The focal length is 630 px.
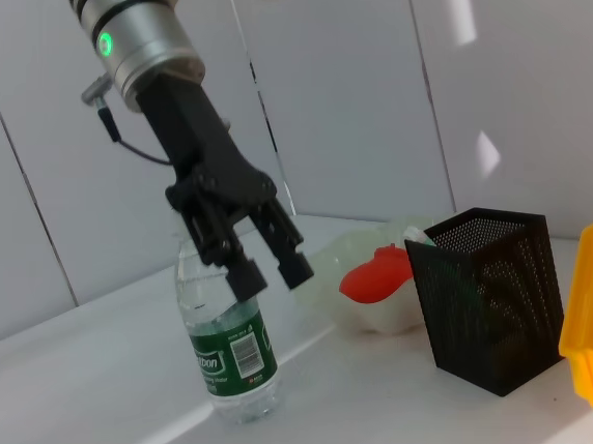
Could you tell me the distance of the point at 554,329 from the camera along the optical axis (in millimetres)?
453

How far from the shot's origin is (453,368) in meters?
0.477

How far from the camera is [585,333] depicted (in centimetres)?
36.2

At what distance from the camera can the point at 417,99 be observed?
2.564 feet

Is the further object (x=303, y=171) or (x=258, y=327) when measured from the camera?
(x=303, y=171)

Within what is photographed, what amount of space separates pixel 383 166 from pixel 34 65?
518mm

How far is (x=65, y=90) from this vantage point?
0.937 m

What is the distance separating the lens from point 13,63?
89.7 centimetres

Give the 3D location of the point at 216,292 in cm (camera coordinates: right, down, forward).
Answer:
(-6.0, 5.3, 46.7)

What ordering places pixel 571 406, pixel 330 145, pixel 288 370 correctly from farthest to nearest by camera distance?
1. pixel 330 145
2. pixel 288 370
3. pixel 571 406

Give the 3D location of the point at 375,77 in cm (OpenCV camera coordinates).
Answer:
(10.4, -19.1, 83.1)

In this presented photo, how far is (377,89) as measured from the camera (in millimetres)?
836

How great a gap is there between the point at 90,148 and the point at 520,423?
763 millimetres

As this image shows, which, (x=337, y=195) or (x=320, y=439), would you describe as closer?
(x=320, y=439)

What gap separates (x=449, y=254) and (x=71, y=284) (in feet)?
2.348

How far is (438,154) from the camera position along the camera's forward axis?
787 mm

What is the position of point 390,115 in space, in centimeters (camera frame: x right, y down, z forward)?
(12.4, -14.1, 83.2)

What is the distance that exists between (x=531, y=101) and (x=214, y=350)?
41.4 centimetres

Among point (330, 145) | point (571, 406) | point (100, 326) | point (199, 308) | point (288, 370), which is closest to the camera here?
point (571, 406)

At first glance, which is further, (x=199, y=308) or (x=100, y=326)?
(x=100, y=326)

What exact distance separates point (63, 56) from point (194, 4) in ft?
0.740

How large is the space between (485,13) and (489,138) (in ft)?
0.441

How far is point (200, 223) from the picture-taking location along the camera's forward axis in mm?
399
